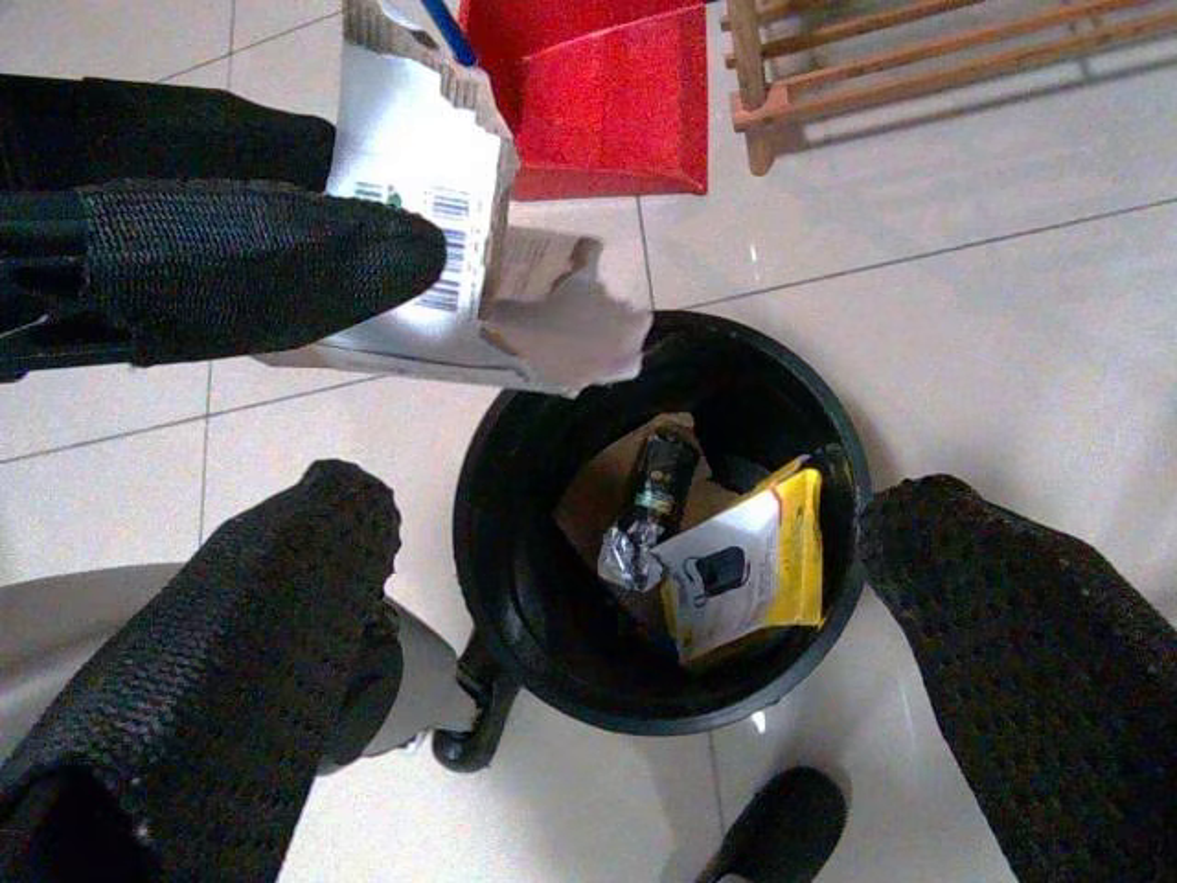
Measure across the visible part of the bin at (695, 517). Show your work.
Real size ≈ 27.8 cm
Edge pixels: (477, 630), (855, 436)
Size in pixels = √((855 − 477)² + (630 − 436)²) = 425 px
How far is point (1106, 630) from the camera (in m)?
0.07
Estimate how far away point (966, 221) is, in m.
0.65
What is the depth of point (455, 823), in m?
0.68
